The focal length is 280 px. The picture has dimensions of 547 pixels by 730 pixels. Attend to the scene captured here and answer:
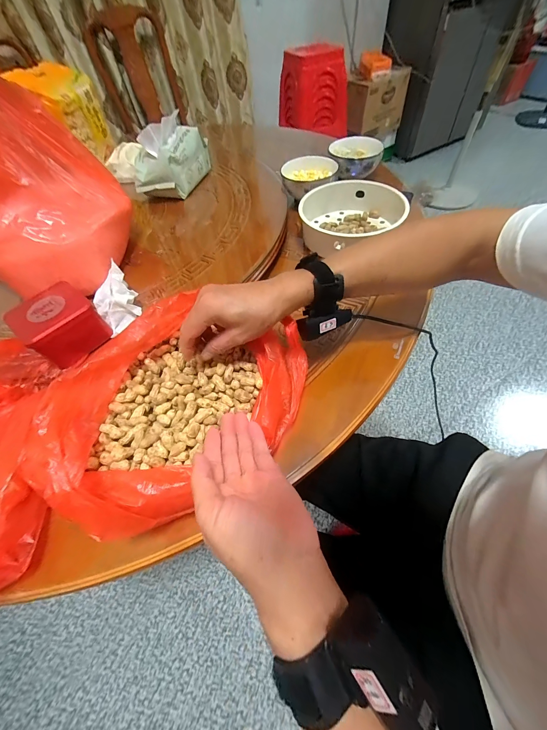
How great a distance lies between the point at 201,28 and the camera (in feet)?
5.04

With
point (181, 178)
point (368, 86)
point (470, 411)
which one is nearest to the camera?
point (181, 178)

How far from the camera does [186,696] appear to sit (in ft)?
2.52

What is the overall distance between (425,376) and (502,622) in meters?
1.10

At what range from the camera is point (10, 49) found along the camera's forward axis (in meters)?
1.27

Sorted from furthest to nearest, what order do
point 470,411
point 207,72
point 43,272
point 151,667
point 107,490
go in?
1. point 207,72
2. point 470,411
3. point 151,667
4. point 43,272
5. point 107,490

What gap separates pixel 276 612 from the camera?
184mm

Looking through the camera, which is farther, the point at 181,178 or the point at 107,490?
the point at 181,178

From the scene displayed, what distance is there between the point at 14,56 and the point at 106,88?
38.3cm

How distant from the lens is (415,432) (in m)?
1.13

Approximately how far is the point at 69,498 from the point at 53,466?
0.03 metres

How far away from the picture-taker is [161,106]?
170.4cm

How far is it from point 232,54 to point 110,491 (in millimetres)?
2498

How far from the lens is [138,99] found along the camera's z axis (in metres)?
1.65

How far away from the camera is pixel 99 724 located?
2.482ft

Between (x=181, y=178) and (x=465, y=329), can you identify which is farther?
(x=465, y=329)

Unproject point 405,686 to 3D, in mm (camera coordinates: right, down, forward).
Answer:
(71, 174, 151)

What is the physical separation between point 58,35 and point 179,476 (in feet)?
7.19

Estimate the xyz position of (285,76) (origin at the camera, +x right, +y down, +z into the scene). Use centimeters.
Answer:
(7.0, -170.2, 165.0)

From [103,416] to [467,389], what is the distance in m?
1.39

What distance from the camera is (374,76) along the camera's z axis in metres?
1.97

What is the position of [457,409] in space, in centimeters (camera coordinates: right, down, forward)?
(77.2, 18.8, 117.2)

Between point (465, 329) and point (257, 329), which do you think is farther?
point (465, 329)
